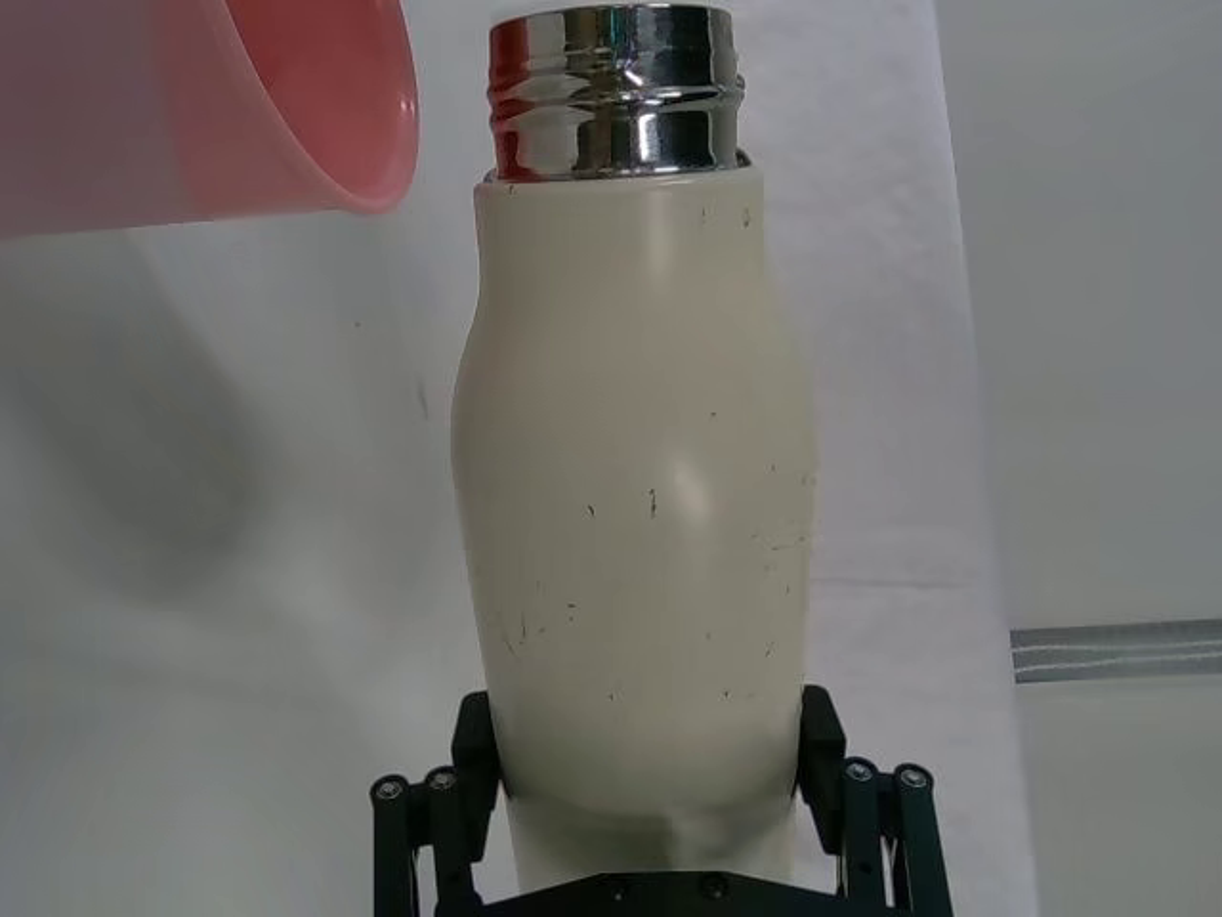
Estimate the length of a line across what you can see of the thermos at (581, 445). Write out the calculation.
Physical size ≈ 6.3 cm
Opposite edges: (452, 450), (815, 437)
Size in pixels = sqrt((815 - 452)^2 + (450 - 437)^2) = 363 px
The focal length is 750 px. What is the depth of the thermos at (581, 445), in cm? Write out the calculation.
Depth = focal length * physical size / size in pixels = 750 * 6.3 / 363 = 13.0 cm
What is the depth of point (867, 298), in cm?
52.5
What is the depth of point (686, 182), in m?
0.108
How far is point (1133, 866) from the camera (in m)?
0.699
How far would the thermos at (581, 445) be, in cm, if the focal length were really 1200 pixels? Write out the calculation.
Depth = focal length * physical size / size in pixels = 1200 * 6.3 / 363 = 20.8 cm
